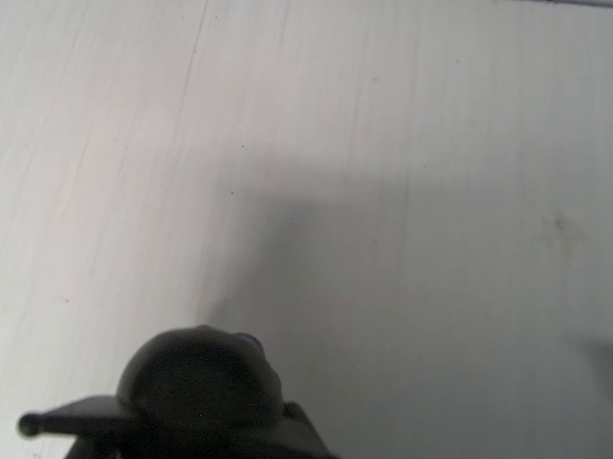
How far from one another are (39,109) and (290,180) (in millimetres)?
108

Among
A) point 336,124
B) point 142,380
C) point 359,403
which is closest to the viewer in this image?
point 142,380

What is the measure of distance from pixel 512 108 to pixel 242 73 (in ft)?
0.329

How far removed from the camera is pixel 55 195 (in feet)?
0.450

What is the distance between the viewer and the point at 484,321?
150 millimetres

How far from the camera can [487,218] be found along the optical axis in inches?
6.21

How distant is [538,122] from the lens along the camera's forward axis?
0.554ft

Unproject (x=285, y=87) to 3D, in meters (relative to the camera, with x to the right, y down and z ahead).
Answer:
(-0.010, -0.053, 0.160)

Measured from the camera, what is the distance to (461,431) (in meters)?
0.141

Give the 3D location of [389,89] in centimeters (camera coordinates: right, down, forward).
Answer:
(3.0, -5.1, 16.5)

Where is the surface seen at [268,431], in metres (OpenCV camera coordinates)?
(-0.008, 0.036, 0.080)

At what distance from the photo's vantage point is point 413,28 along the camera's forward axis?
173 mm

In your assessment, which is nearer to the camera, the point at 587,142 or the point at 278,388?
the point at 278,388

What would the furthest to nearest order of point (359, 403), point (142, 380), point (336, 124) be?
1. point (336, 124)
2. point (359, 403)
3. point (142, 380)

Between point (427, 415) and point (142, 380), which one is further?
point (427, 415)

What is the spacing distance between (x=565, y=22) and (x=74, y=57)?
19.8cm

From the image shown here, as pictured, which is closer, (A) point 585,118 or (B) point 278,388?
(B) point 278,388

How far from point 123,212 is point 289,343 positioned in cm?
7.4

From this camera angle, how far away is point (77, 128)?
0.144 metres

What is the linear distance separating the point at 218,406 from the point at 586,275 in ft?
0.432

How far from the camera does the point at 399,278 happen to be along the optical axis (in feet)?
0.488

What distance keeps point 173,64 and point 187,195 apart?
5.6 centimetres

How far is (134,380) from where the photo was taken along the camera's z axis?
0.077 metres
